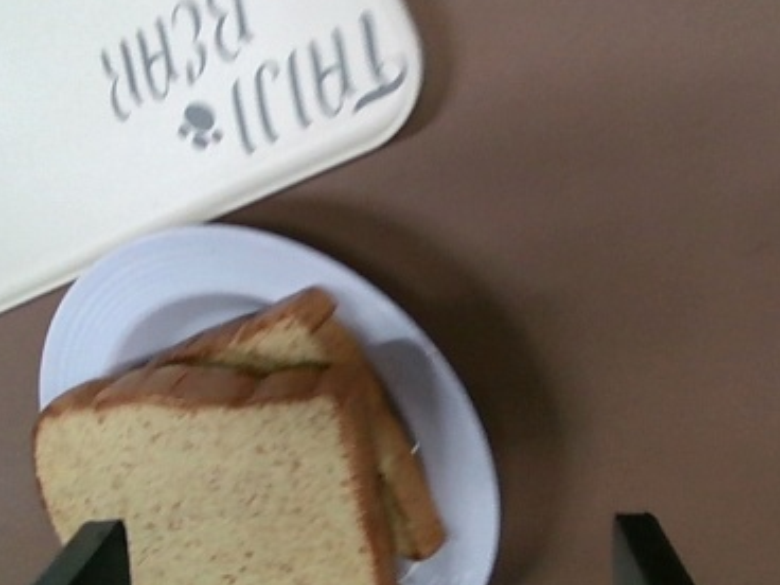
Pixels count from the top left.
Looking through the wrist camera, do I go up or down to face the pale round plate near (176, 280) head-on?
Answer:
Up
Give the horizontal offset in the image from the fingertips to the pale round plate.
Answer:
Left by 9 centimetres
How far are the fingers' ends from the bread near (238, 475)?
Answer:
14 centimetres
Project the fingertip-to-pale round plate vector onto the approach axis: how long is it?
Answer:
18 centimetres
